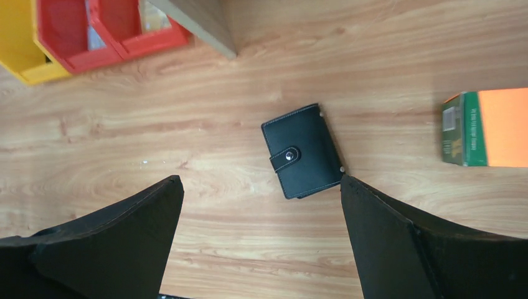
[request] Quick check: width of the card holder located at x=307, y=165? (in m) Reply in plain English.
[reply] The true width of the card holder located at x=307, y=165 is 0.081 m.
[request] What's the z-distance of the card holder located at x=307, y=165 from the camera? (in m) Reply in plain English.
[reply] Looking through the camera, the card holder located at x=307, y=165 is about 0.331 m away.
[request] What depth does the camera see the yellow bin located at x=24, y=60 at? (in m) Reply in plain English.
[reply] Relative to the camera, the yellow bin located at x=24, y=60 sits at a depth of 0.494 m.
